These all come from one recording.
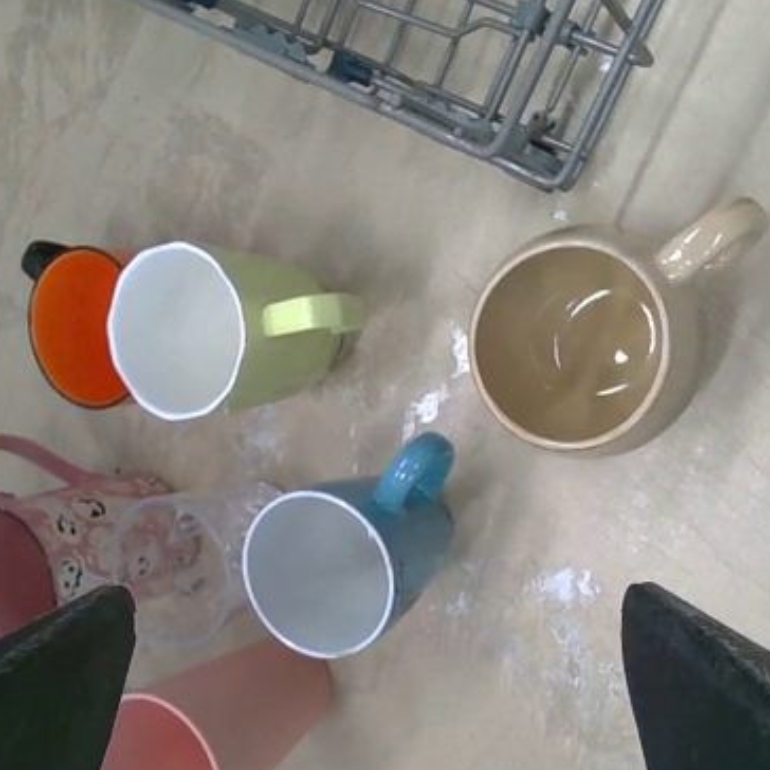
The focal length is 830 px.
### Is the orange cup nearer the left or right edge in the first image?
Left.

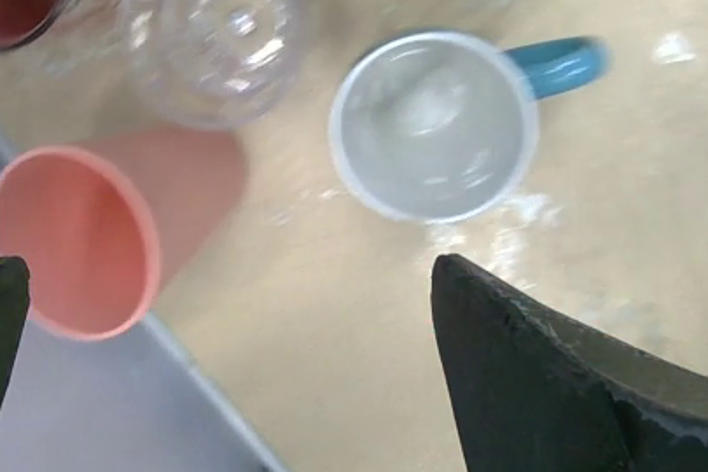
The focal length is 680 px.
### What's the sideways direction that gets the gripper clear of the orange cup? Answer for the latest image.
Right.

